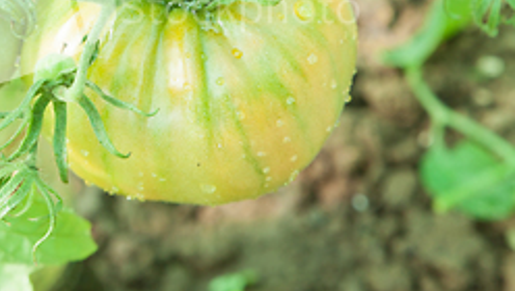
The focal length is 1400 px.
How far does the camera sit from the green unripe tomato at (206, 63)? 38.2 cm
